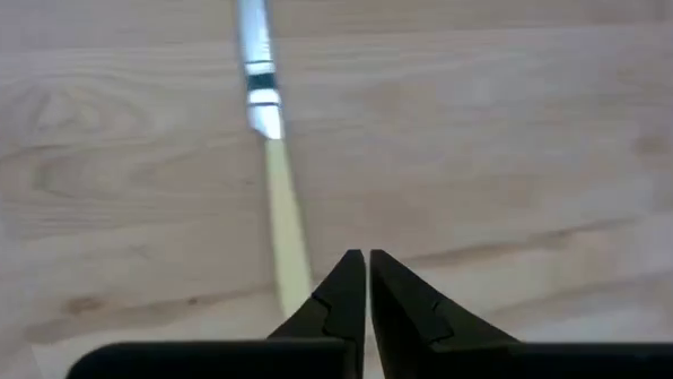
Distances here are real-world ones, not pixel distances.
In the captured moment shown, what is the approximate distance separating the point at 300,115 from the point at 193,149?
2.49 inches

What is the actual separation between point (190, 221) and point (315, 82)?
10.8 centimetres

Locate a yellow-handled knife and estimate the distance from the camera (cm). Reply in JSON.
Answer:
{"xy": [286, 227], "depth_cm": 22.0}

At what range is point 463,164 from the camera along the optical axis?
0.795ft

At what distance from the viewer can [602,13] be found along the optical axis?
0.821ft

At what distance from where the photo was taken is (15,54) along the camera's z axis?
17.8 cm

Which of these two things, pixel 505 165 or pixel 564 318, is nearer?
pixel 505 165

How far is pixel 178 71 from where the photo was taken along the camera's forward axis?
0.195 metres

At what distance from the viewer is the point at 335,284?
81 millimetres

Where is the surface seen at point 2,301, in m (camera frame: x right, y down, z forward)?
(-0.179, 0.060, 0.190)

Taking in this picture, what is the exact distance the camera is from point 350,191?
22.7 cm

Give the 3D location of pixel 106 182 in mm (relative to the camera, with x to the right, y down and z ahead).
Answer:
(-124, -4, 194)

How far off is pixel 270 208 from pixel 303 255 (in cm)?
3.5

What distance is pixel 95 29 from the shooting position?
0.184 m

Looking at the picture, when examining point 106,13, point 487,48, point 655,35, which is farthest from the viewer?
point 655,35

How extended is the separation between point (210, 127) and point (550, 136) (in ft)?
0.736

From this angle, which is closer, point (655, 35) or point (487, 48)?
point (487, 48)

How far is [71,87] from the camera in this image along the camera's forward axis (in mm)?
185
